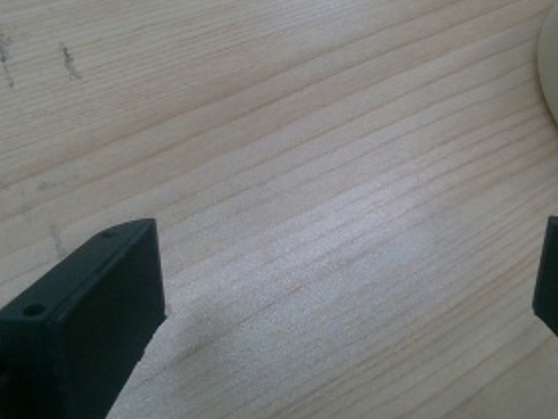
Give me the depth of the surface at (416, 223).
Approximately 13.9 centimetres
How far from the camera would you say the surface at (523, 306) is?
Approximately 12.8 centimetres
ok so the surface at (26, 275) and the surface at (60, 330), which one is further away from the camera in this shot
The surface at (26, 275)
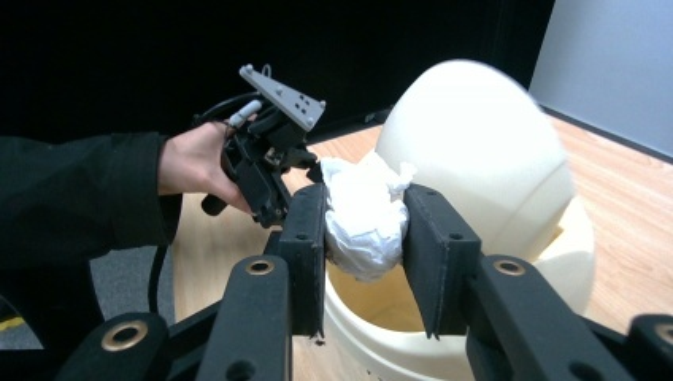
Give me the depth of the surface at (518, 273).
Approximately 6.7 centimetres
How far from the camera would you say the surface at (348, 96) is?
Approximately 134.7 centimetres
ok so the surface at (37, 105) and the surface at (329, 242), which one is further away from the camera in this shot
The surface at (37, 105)
